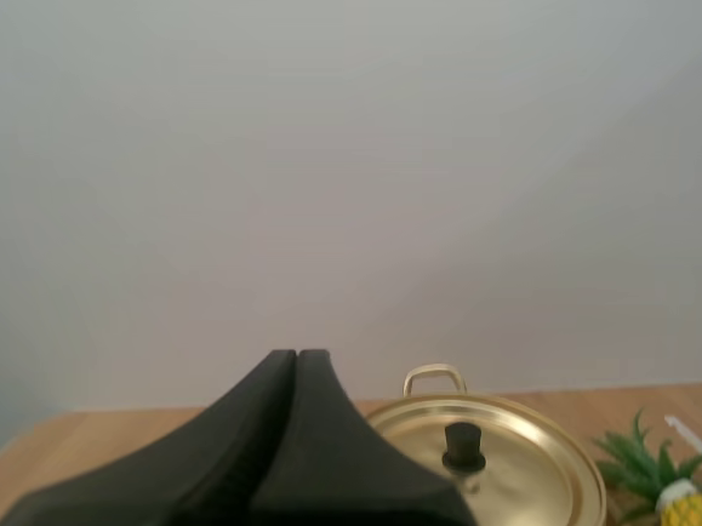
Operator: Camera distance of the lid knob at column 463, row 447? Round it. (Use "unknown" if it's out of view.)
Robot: 30 centimetres
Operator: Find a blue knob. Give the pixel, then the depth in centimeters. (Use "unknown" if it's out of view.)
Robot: unknown
